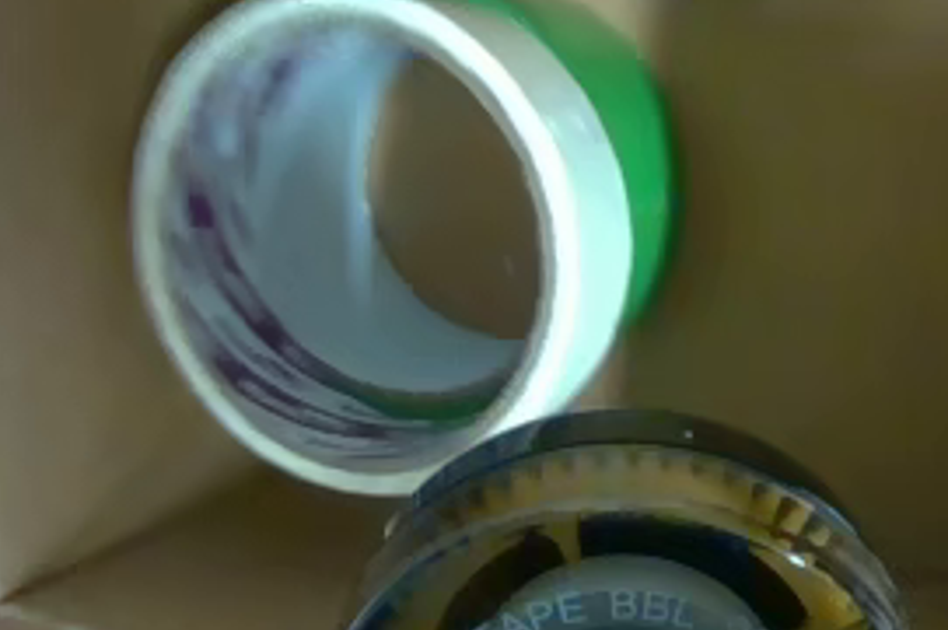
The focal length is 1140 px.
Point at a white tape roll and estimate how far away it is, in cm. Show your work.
Pixel: (337, 372)
Endpoints: (163, 335), (590, 101)
Apparent size = √((590 - 163)² + (335 - 101)²) = 487 px
Real size ≈ 8.9 cm
Depth = focal length × real size / apparent size = 1140 × 8.9 / 487 = 20.8 cm
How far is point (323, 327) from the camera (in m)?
0.239
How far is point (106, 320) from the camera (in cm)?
22.7
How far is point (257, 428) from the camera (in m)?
0.208
